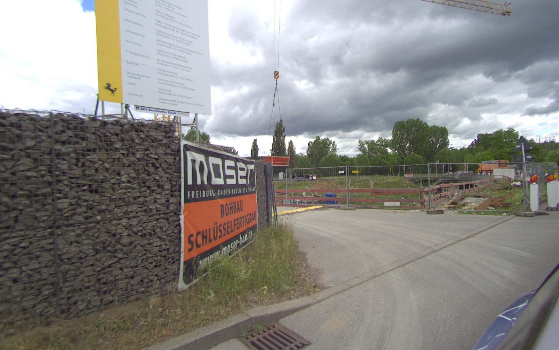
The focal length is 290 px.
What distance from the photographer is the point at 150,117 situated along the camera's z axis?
10.3 feet

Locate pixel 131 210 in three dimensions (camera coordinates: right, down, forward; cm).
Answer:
(-155, 40, 309)

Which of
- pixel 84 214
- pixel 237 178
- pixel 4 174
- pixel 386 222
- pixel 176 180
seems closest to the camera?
pixel 4 174

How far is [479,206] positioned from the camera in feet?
39.5

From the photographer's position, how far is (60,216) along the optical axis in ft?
8.88

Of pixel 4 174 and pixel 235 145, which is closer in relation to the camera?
pixel 4 174

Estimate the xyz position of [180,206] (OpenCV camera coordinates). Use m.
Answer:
(-1.13, 0.40, 3.44)

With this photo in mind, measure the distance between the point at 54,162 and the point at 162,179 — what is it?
100 cm

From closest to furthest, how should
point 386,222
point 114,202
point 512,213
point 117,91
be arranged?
point 114,202 < point 117,91 < point 386,222 < point 512,213

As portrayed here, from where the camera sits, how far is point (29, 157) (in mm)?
2559

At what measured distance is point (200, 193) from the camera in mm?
3772

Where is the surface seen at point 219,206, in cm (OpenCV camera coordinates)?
(-86, 51, 441)

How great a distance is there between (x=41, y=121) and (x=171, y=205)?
4.72 feet

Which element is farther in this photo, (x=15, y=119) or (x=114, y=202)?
(x=114, y=202)

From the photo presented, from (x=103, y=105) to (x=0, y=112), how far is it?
4767 millimetres

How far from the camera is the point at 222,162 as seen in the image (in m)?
4.72

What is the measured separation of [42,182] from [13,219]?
358 mm

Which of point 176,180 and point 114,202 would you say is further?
point 176,180

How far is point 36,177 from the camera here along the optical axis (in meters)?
2.59

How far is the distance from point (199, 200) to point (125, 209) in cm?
97

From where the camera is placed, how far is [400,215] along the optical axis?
430 inches

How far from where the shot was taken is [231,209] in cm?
481

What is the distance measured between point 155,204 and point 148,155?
0.54 m
